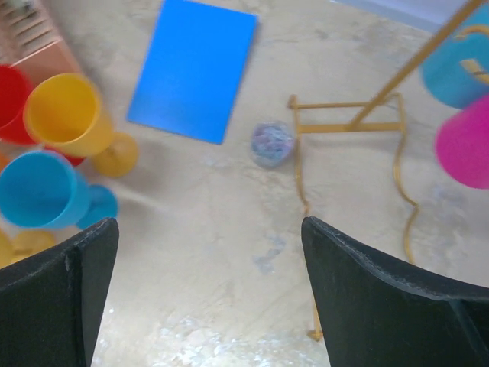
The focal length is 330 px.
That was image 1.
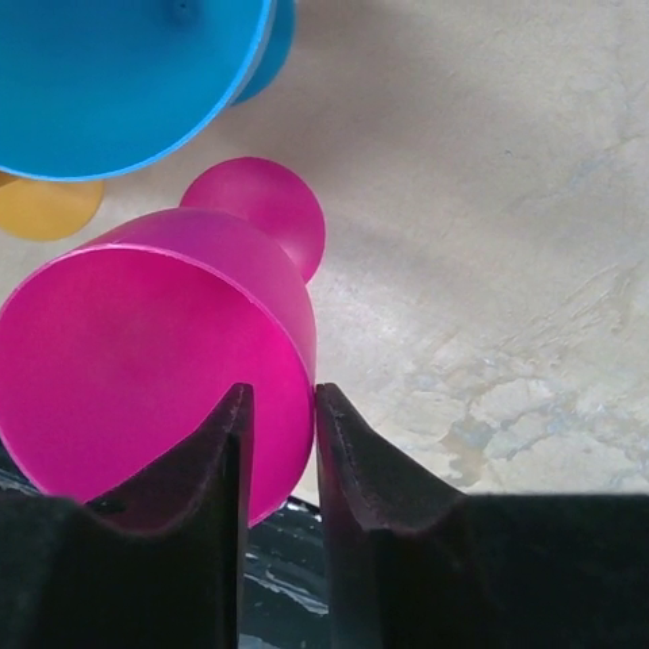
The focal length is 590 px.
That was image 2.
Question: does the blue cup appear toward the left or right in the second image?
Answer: left

